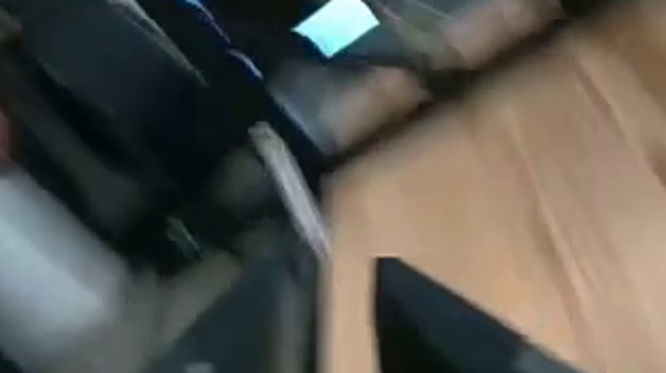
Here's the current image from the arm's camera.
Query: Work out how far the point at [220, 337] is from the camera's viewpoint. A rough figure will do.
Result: ~0.08 m.
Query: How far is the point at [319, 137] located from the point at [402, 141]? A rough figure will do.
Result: ~0.10 m.
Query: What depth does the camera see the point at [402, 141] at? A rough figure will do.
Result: ~0.85 m.
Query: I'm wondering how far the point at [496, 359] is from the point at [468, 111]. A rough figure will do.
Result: ~0.75 m.
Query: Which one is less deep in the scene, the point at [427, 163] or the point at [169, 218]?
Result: The point at [427, 163].
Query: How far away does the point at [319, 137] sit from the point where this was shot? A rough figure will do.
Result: ~0.87 m.
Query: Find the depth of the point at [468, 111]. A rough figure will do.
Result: ~0.81 m.
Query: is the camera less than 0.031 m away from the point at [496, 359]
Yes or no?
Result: No.
